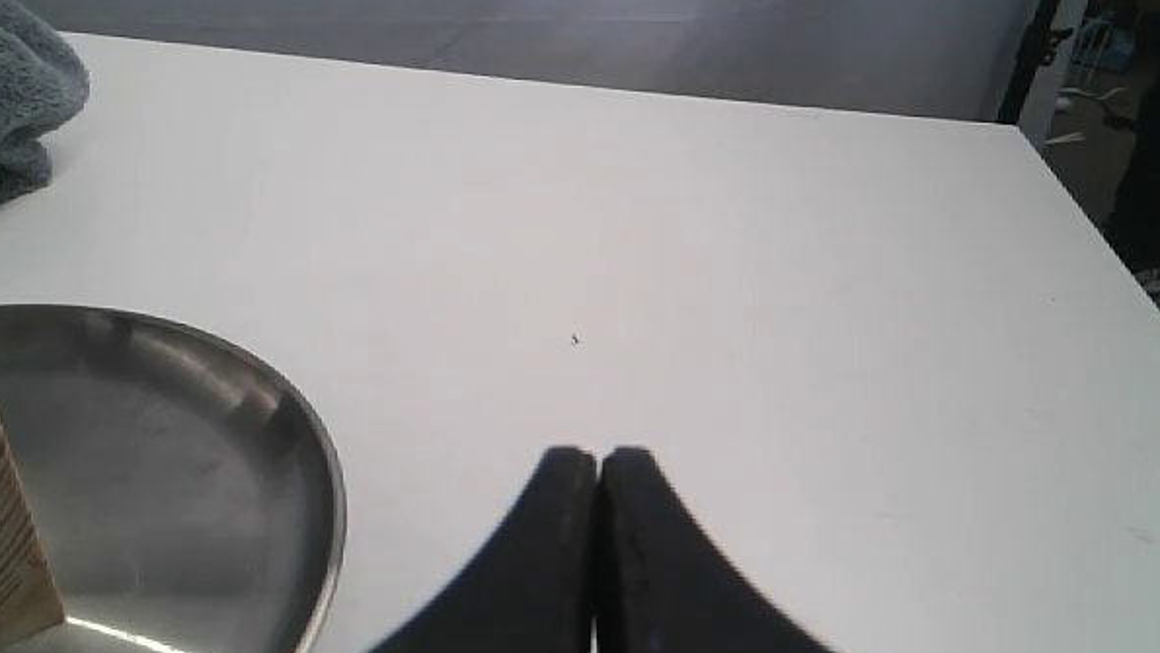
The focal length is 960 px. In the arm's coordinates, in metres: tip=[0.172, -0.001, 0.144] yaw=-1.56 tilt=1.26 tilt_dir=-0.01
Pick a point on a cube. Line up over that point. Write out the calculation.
Cube: pixel (4, 533)
Going straight down, the gripper lands: below the image
Error right in the image ≈ -0.148 m
Error up in the image ≈ 0.095 m
Image right, in the arm's axes = (cos(yaw), sin(yaw)) = (cos(-1.56), sin(-1.56)) = (0.011, -1.000)
Image up, in the arm's axes = (-sin(yaw), cos(yaw)) = (1.000, 0.011)
Move = error right · image right + error up · image up = -0.148 · (0.011, -1.000) + 0.095 · (1.000, 0.011) = (0.093, 0.149) m
Target = tip + move = (0.172, -0.001) + (0.093, 0.149) = (0.265, 0.148) m
Distance to move = √(0.093² + 0.149²) = 0.176 m
Lined up already (within 0.02 m)? 0.176 ≥ 0.02, so no
